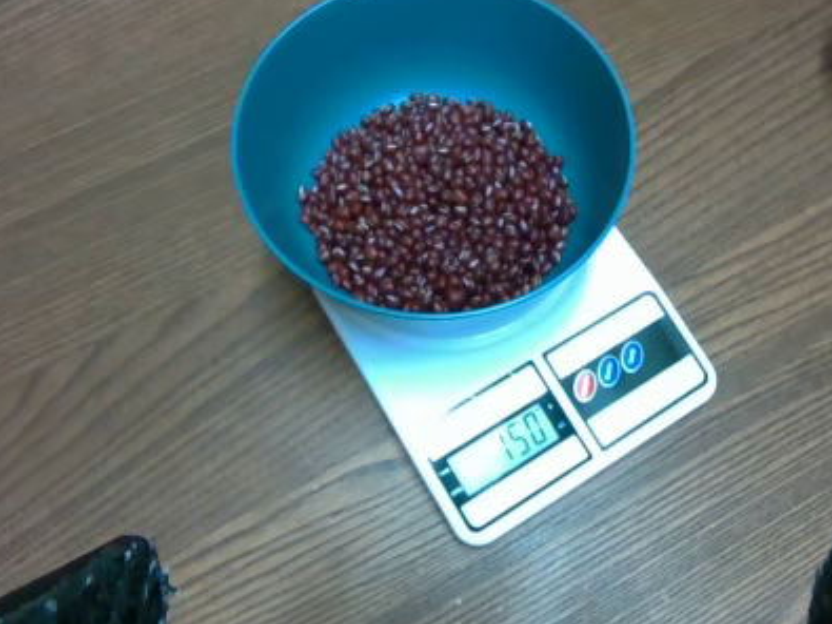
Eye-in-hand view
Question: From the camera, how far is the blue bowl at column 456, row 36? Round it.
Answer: 0.33m

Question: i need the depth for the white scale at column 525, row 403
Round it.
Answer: 0.33m

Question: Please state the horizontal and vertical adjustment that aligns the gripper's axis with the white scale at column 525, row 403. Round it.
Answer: right 0.01m / down 0.10m

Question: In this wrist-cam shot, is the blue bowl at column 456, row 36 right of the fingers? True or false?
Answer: false

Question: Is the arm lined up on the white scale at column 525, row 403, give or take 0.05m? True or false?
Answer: false

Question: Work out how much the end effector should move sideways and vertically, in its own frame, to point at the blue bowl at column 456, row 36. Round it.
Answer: left 0.02m / up 0.06m

